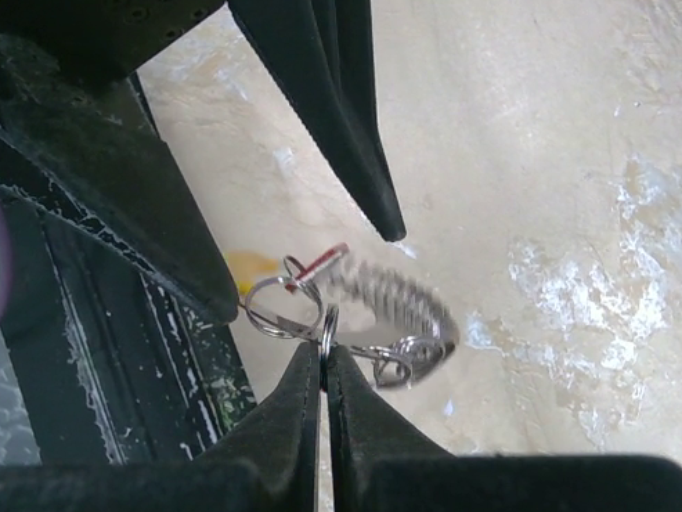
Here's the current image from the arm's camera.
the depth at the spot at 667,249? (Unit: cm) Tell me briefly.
Maybe 32.6cm.
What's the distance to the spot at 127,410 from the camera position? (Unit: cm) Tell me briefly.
The camera is 33.5cm from the spot at 127,410.
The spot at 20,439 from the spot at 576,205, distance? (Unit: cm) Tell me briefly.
~37.8cm
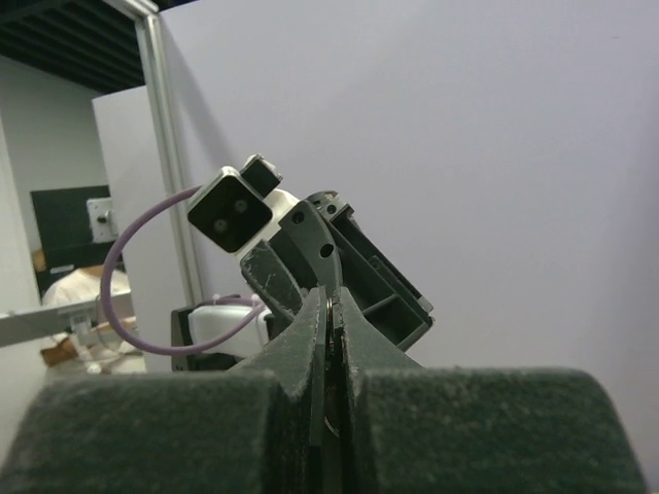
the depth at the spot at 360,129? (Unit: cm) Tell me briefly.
Maybe 67.7cm.
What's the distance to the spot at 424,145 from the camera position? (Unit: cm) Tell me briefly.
The camera is 66.0cm from the spot at 424,145.
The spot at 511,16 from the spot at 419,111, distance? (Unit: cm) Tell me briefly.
~18.8cm
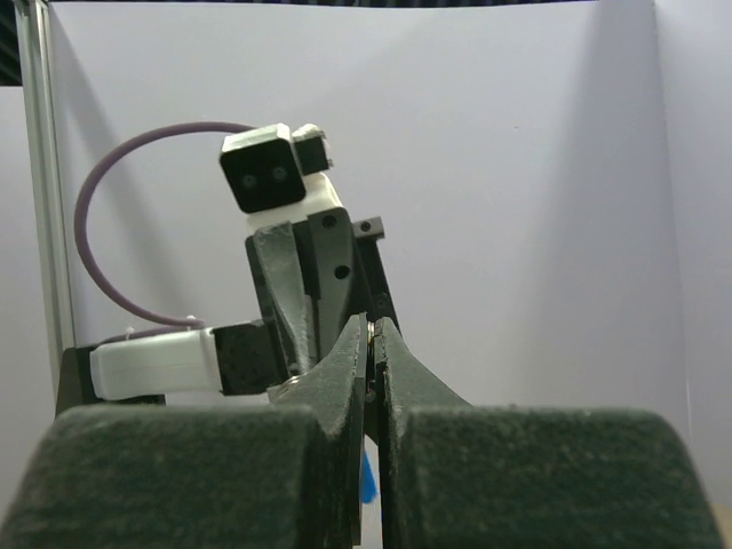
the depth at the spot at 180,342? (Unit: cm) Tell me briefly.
Maybe 38.3cm.
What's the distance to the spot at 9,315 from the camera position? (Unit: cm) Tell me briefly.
The camera is 69.2cm from the spot at 9,315.
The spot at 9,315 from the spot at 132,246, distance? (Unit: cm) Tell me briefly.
~23.0cm
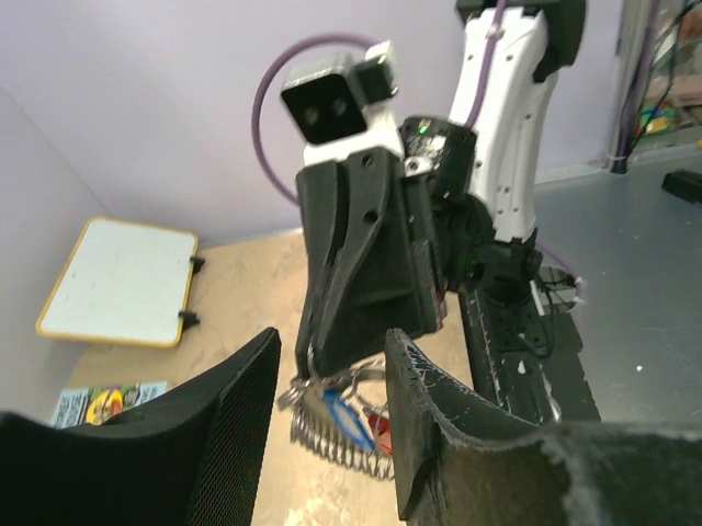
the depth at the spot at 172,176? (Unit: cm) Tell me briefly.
Maybe 86.7cm.
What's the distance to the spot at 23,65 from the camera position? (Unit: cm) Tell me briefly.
The camera is 71.3cm from the spot at 23,65.
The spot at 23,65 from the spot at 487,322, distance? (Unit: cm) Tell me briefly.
~87.2cm
